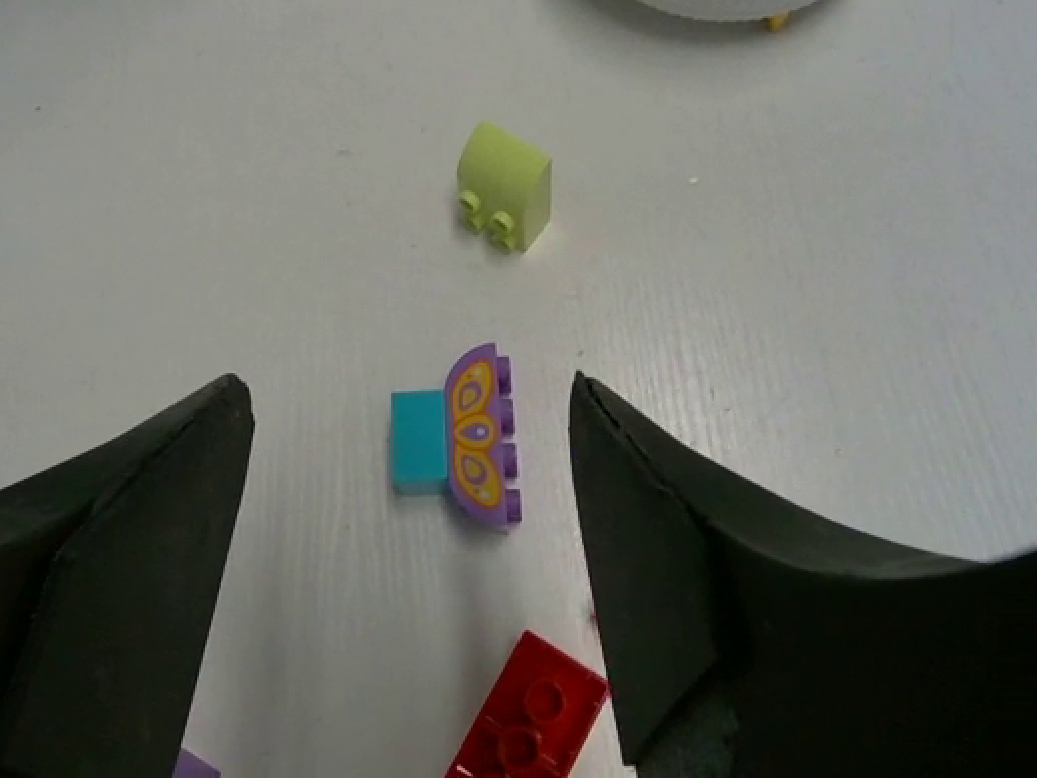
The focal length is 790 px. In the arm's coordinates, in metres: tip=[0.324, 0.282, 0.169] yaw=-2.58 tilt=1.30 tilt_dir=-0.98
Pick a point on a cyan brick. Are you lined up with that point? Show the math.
Cyan brick: pixel (420, 440)
Where the gripper would land if lowered vertically: (459, 520)
Gap right in the picture ≈ -0.012 m
Gap up in the picture ≈ 0.023 m
Picture right, in the arm's axes = (cos(yaw), sin(yaw)) = (cos(-2.58), sin(-2.58)) = (-0.846, -0.533)
Picture up, in the arm's axes = (-sin(yaw), cos(yaw)) = (0.533, -0.846)
Move = gap right · picture right + gap up · picture up = -0.012 · (-0.846, -0.533) + 0.023 · (0.533, -0.846) = (0.022, -0.013) m
New position = tip + move = (0.324, 0.282) + (0.022, -0.013) = (0.346, 0.269) m
Length of the move = √(0.022² + (-0.013)²) = 0.026 m
Lined up (within 0.02 m)? 0.026 ≥ 0.02, so no
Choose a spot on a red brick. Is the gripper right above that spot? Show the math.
Red brick: pixel (526, 708)
Where the gripper would land if lowered vertically: (459, 520)
Gap right in the picture ≈ 0.023 m
Gap up in the picture ≈ -0.062 m
Picture right, in the arm's axes = (cos(yaw), sin(yaw)) = (cos(-2.58), sin(-2.58)) = (-0.846, -0.533)
Picture up, in the arm's axes = (-sin(yaw), cos(yaw)) = (0.533, -0.846)
Move = gap right · picture right + gap up · picture up = 0.023 · (-0.846, -0.533) + (-0.062) · (0.533, -0.846) = (-0.053, 0.040) m
New position = tip + move = (0.324, 0.282) + (-0.053, 0.040) = (0.271, 0.322) m
Length of the move = √((-0.053)² + 0.040²) = 0.066 m
Lined up (within 0.02 m)? 0.066 ≥ 0.02, so no
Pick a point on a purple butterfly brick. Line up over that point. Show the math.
Purple butterfly brick: pixel (486, 436)
Where the gripper would land if lowered vertically: (459, 520)
Gap right in the picture ≈ 0.011 m
Gap up in the picture ≈ 0.024 m
Picture right, in the arm's axes = (cos(yaw), sin(yaw)) = (cos(-2.58), sin(-2.58)) = (-0.846, -0.533)
Picture up, in the arm's axes = (-sin(yaw), cos(yaw)) = (0.533, -0.846)
Move = gap right · picture right + gap up · picture up = 0.011 · (-0.846, -0.533) + 0.024 · (0.533, -0.846) = (0.003, -0.026) m
New position = tip + move = (0.324, 0.282) + (0.003, -0.026) = (0.327, 0.256) m
Length of the move = √(0.003² + (-0.026)²) = 0.026 m
Lined up before moving (within 0.02 m)? 0.026 ≥ 0.02, so no
